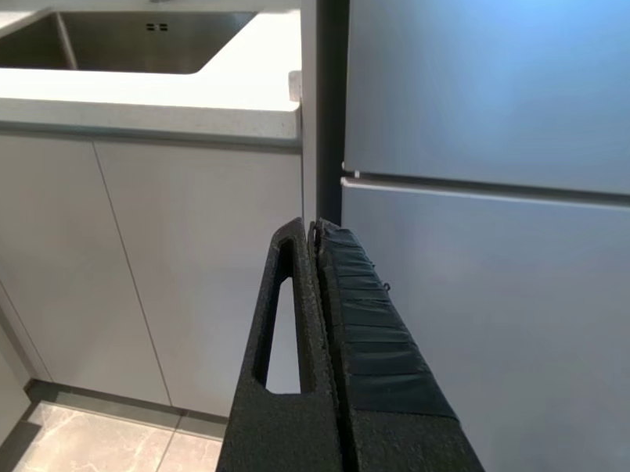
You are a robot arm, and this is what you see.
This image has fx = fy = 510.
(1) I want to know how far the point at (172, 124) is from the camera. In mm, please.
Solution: 670 millimetres
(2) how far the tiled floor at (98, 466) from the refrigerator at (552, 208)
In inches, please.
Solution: 42.8 inches
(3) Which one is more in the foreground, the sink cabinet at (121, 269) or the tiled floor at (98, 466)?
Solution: the sink cabinet
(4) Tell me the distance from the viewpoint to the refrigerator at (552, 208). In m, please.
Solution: 0.576 metres
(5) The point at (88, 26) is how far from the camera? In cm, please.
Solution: 110.6 centimetres
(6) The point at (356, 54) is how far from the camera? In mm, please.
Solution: 522 millimetres
